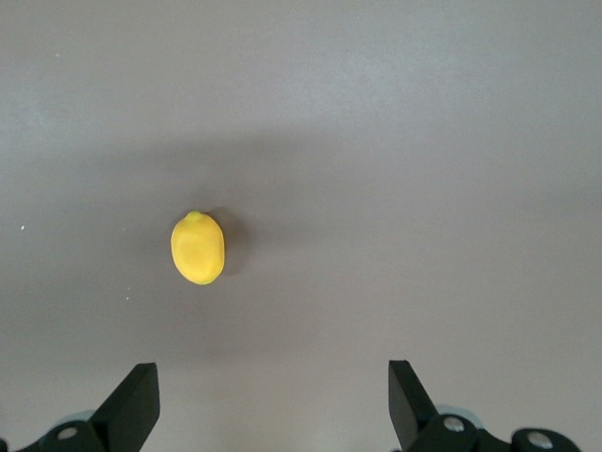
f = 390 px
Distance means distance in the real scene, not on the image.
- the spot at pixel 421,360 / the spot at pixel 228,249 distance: 12.2in
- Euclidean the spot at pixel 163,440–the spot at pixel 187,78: 20.5in
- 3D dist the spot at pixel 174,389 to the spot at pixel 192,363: 2.1in
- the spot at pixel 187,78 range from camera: 17.7in
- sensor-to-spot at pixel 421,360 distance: 21.6in
